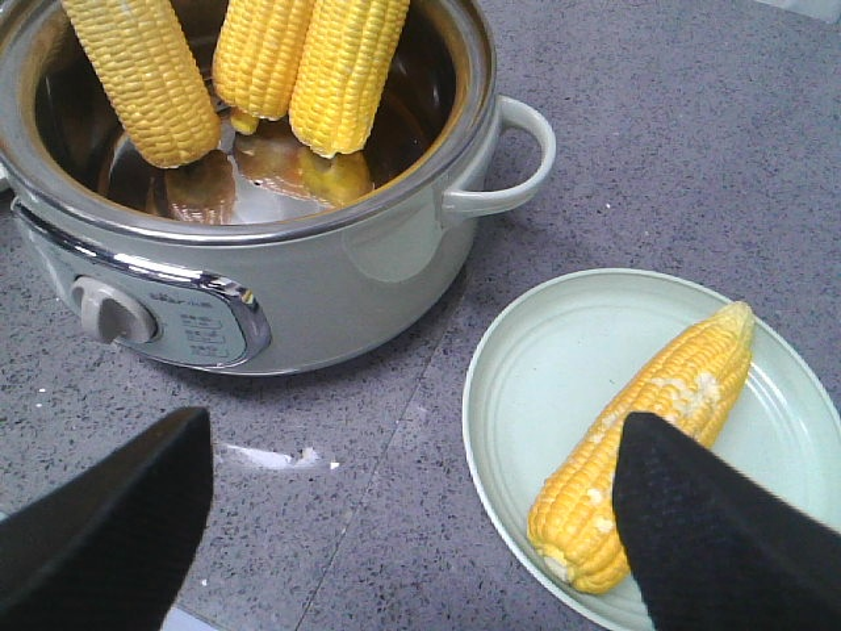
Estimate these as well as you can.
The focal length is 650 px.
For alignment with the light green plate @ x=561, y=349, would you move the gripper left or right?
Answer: right
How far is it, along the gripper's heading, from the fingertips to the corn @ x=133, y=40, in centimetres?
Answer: about 24.0 centimetres
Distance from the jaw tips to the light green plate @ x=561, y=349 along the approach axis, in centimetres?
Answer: about 23.8 centimetres
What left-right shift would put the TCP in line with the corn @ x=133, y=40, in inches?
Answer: left: 5.4 inches
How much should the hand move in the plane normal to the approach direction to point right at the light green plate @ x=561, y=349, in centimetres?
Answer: right: 8.4 centimetres and down: 9.5 centimetres
